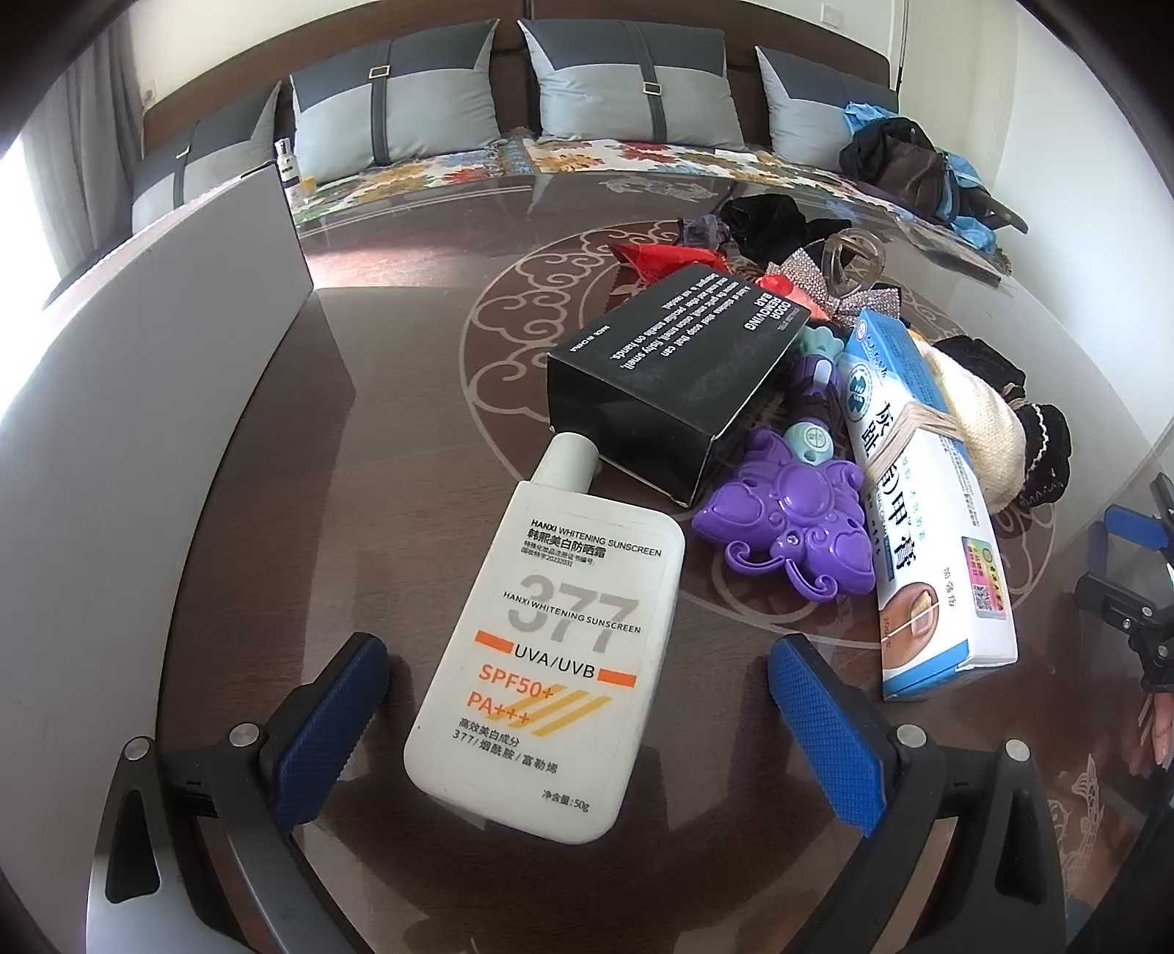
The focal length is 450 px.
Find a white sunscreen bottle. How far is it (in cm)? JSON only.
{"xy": [527, 730], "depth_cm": 8.8}
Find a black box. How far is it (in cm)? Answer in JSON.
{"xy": [662, 382], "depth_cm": 12.4}
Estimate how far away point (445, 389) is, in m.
0.176
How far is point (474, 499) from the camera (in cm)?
14.4
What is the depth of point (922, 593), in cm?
9.3
